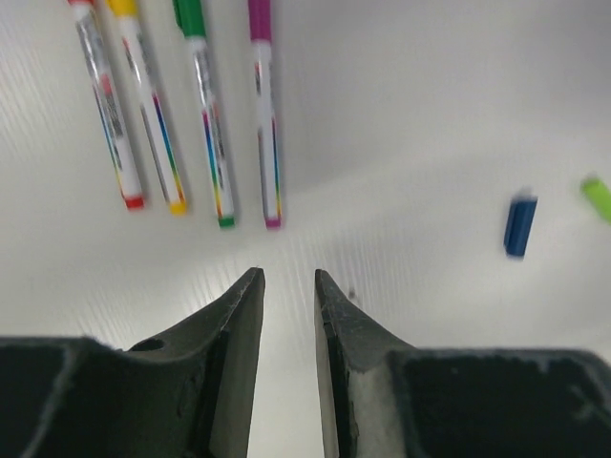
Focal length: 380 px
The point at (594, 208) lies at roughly 26.2 centimetres from the camera.
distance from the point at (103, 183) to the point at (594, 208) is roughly 32.1 centimetres
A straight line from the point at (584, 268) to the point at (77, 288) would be 34.3 centimetres long.
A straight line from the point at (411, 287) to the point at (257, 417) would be 13.7 centimetres long.
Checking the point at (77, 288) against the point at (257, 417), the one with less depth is the point at (77, 288).
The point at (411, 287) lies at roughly 25.1 centimetres from the camera.
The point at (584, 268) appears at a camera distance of 27.3 centimetres.
